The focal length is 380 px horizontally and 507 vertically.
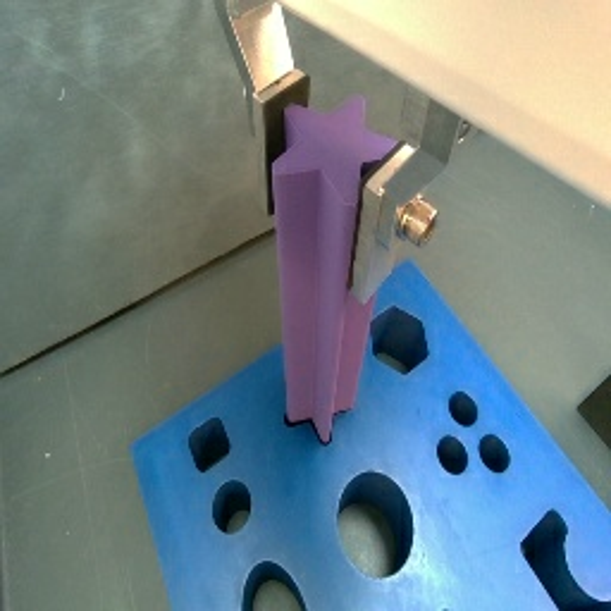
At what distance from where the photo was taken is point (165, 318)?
331 millimetres

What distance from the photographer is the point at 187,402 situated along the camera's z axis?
29.5cm

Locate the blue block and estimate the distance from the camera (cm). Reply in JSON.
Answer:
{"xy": [263, 478], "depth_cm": 21.9}

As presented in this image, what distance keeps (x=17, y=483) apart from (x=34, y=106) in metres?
0.21

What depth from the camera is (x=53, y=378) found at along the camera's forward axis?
0.995 ft

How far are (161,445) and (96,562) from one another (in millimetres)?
80

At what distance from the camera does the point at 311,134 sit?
0.13 m

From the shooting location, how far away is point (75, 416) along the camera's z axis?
0.948 feet

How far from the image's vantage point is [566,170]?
6.1 centimetres

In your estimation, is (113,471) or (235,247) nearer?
(113,471)

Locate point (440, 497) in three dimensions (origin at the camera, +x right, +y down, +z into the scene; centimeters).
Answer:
(8.2, 8.2, 21.4)

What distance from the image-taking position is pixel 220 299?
34.0cm

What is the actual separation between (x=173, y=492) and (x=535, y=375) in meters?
0.29

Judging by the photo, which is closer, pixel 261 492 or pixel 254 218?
pixel 261 492

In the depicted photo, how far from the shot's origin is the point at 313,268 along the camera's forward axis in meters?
0.15

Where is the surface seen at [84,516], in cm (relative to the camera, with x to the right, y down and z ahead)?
(-14.7, 10.8, 25.5)

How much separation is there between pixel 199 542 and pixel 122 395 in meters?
0.14

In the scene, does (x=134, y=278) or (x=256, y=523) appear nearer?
(x=256, y=523)
